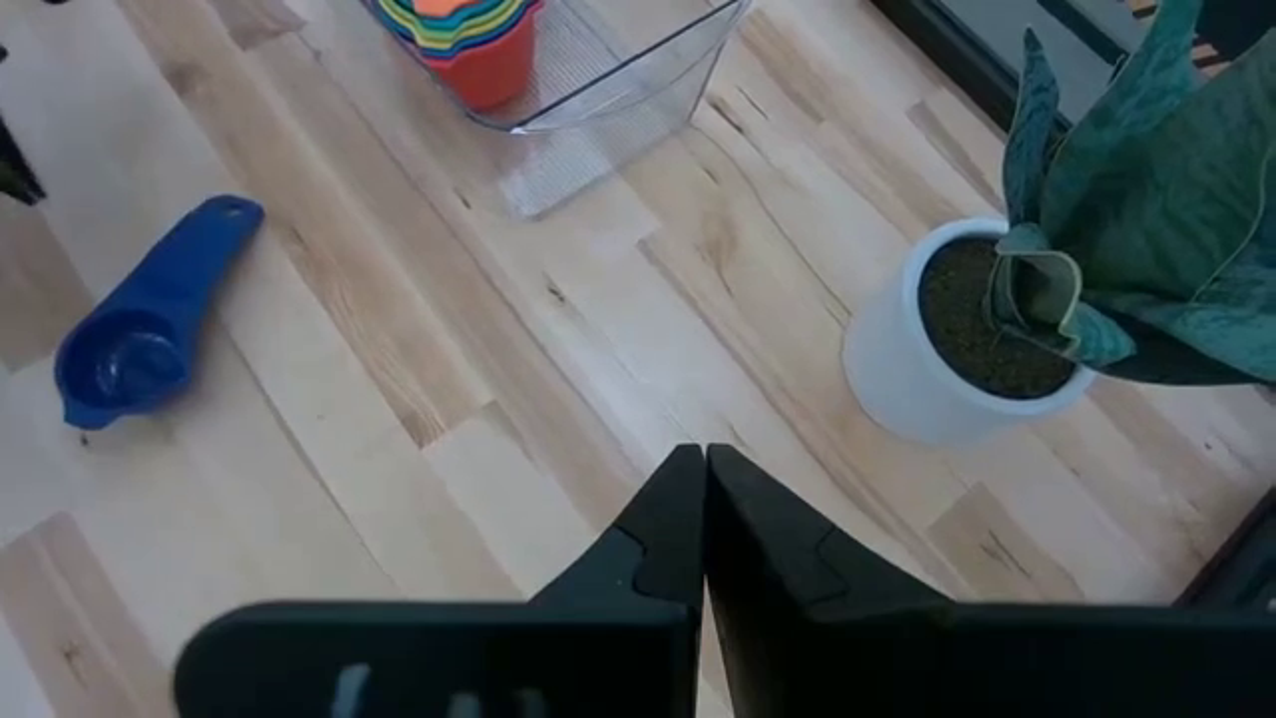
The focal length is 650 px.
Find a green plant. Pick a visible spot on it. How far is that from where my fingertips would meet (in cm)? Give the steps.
Where the fingertips would meet: at (710, 473), depth ≈ 10.9 cm
Green plant: at (1131, 282), depth ≈ 20.9 cm
Forward = object depth − fingertip depth = 20.9 − 10.9 = 10.0 cm
Right of the fingertips ≈ 14.8 cm
Down from the fingertips ≈ -4.5 cm
Distance = √(forward² + right² + down²) = √(10.0² + 14.8² + (-4.5)²) = 18.4 cm
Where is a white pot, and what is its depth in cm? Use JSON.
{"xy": [920, 399], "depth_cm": 29.9}
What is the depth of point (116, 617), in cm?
28.1
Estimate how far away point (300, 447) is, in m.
0.31
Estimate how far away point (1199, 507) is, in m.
0.35
